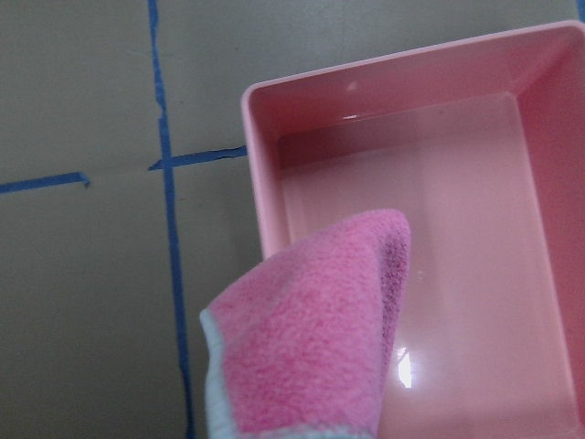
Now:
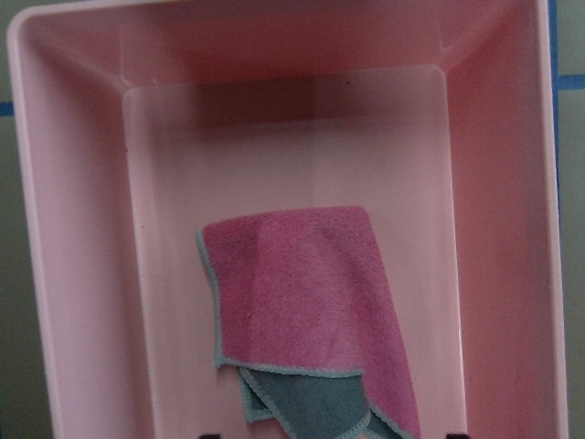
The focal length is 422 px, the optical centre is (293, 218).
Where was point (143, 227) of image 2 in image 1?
[297, 233]
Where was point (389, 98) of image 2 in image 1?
[474, 120]
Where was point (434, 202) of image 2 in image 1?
[519, 195]
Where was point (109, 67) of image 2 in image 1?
[277, 119]
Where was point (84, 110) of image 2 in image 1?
[266, 149]
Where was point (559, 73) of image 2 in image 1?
out of view
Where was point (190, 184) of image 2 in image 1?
[330, 198]
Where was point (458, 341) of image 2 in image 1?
[554, 303]
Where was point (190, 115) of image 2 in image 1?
[326, 148]
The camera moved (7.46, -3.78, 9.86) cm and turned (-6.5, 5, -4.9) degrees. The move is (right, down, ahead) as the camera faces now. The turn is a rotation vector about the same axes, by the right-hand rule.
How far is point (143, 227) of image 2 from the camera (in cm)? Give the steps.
Match in image 1: (297, 233)
Lens distortion: small
Without the rotation = (297, 233) rotated by (6.5, -5, 4.9) degrees = (261, 184)
Disparity in x = 261 - 143 = 118 px
Pixels from centre = 261 - 293 = -32 px
Depth = (focal length · move right - pixels from centre · move ahead) / disparity = (422 · 7.46 - (-32) · 9.86) / 118 = (3148.12 - (-315.52)) / 118 = 3463.64 / 118 = 29.4 cm
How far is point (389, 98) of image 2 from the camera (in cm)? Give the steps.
Match in image 1: (474, 120)
Lens distortion: small
Without the rotation = (474, 120) rotated by (6.5, -5, 4.9) degrees = (446, 87)
Disparity in x = 446 - 389 = 57 px
Pixels from centre = 446 - 293 = 153 px
Depth = (focal length · move right - pixels from centre · move ahead) / disparity = (422 · 7.46 - 153 · 9.86) / 57 = (3148.12 - 1508.58) / 57 = 1639.54 / 57 = 28.8 cm
